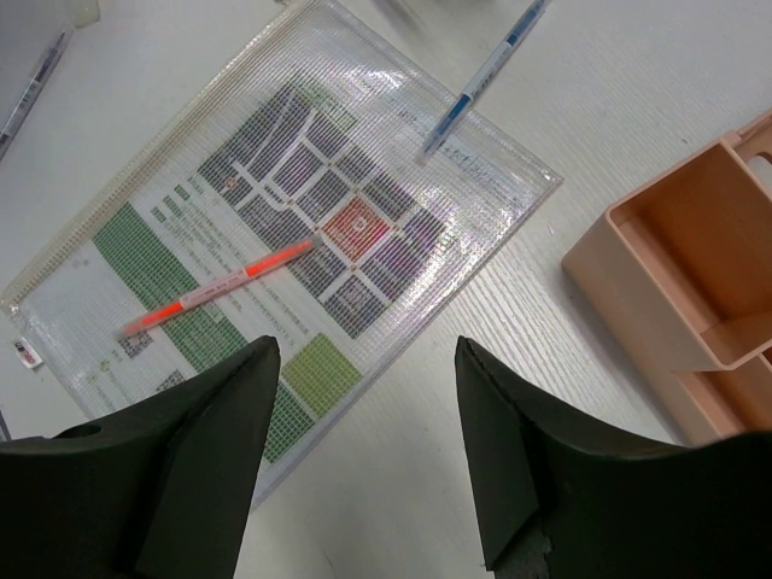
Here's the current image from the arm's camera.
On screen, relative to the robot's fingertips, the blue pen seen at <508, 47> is higher.
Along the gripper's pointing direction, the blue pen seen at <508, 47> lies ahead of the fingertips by 25 centimetres.
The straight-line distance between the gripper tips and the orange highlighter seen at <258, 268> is 18 centimetres.
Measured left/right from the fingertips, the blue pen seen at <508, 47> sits 9 centimetres to the right.
